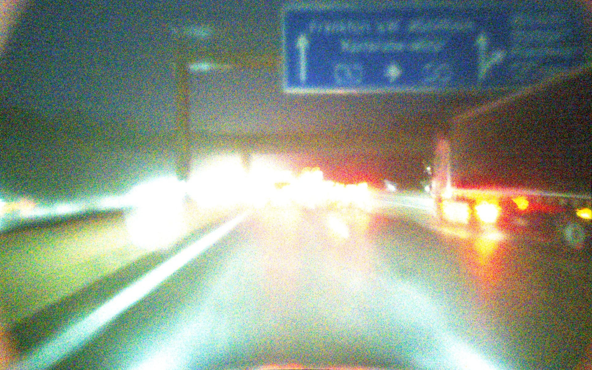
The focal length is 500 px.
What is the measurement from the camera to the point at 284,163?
69.1ft

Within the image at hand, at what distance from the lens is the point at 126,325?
5367 mm

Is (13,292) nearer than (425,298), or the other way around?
(13,292)

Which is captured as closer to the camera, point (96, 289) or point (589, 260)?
point (96, 289)

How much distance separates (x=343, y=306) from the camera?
624cm

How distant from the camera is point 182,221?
48.8 feet

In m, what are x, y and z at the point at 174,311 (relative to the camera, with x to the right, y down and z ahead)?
(-1.49, 1.46, 5.86)

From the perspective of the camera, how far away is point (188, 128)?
815 inches

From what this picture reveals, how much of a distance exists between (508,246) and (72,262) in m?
9.73

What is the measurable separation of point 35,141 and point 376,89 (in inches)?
1773

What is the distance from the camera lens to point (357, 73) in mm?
20597

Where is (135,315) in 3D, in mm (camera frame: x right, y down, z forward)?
(-1899, 1468, 5725)

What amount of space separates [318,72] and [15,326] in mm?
16853

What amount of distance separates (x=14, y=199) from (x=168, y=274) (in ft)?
108

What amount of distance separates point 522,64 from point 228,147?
39.0m

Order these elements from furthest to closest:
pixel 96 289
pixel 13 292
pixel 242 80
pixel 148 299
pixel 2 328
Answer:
pixel 242 80
pixel 96 289
pixel 148 299
pixel 13 292
pixel 2 328

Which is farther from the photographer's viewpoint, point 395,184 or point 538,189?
point 395,184

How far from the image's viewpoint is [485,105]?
15986 millimetres

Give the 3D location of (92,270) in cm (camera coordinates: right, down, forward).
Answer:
(-318, 129, 760)

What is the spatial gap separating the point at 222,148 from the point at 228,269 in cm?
4767

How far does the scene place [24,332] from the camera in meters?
5.12

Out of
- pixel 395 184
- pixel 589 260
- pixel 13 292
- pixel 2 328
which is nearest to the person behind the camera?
pixel 2 328

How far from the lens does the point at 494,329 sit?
5331mm
